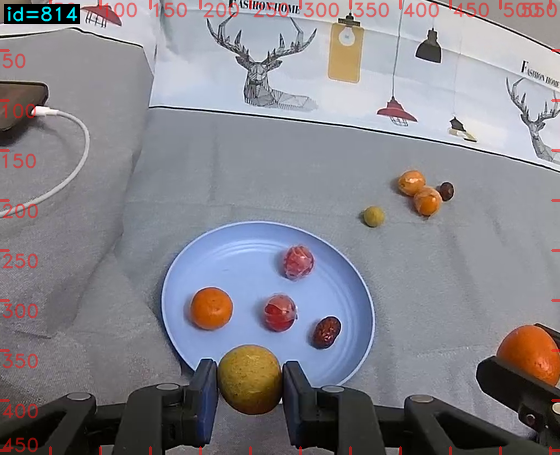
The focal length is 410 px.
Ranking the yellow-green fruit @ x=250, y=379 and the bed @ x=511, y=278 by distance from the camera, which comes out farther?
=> The bed
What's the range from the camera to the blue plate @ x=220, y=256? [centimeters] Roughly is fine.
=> 41 centimetres
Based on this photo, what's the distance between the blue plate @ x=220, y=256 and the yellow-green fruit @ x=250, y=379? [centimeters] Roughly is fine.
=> 28 centimetres
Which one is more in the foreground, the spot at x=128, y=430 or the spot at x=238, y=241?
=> The spot at x=128, y=430
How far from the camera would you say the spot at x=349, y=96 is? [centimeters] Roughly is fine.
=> 70 centimetres
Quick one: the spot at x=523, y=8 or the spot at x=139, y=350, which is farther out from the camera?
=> The spot at x=523, y=8
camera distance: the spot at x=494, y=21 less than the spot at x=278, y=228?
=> Nope
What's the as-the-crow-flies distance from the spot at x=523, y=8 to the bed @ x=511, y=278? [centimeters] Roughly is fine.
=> 59 centimetres
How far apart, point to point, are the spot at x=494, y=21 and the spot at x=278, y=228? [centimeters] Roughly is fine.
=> 65 centimetres
